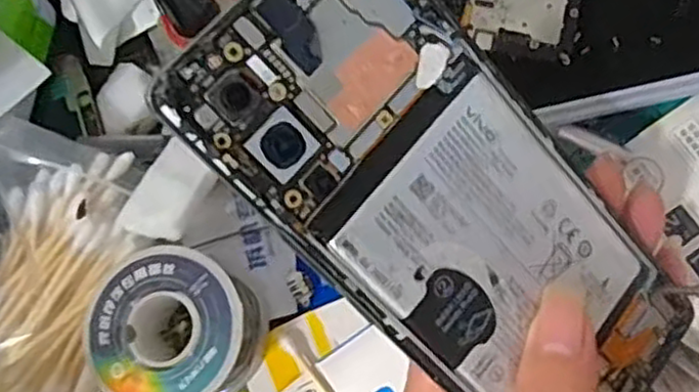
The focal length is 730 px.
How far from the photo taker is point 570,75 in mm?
264

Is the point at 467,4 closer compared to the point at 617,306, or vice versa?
the point at 617,306

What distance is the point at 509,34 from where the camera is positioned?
0.273m

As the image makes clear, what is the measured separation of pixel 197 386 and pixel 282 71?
116 millimetres

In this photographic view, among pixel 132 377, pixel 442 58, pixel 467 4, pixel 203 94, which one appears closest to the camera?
pixel 203 94

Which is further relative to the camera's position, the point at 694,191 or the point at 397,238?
the point at 694,191

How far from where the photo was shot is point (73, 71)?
29.7 cm

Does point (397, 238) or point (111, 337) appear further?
point (111, 337)

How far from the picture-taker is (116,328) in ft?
0.816

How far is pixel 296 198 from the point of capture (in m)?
0.179

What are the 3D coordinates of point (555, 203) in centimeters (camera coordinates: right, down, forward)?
(5.9, 0.2, 20.5)

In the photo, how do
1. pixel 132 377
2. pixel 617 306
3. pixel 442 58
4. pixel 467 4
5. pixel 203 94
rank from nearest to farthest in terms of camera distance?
1. pixel 203 94
2. pixel 442 58
3. pixel 617 306
4. pixel 132 377
5. pixel 467 4

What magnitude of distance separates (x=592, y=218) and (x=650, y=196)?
0.099 feet

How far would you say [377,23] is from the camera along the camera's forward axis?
18.5 cm

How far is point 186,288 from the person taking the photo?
245 mm

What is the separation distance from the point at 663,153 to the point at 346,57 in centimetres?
14.8

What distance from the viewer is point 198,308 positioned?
0.804 ft

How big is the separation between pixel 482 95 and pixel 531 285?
5.5cm

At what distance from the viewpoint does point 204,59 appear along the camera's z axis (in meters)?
0.171

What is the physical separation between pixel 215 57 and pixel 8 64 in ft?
0.417

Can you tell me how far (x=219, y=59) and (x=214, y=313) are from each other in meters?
0.102

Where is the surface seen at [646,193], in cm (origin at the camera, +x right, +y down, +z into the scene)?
(9.4, -0.1, 22.6)

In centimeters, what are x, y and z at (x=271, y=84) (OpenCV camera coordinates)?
(-1.9, -2.7, 17.6)
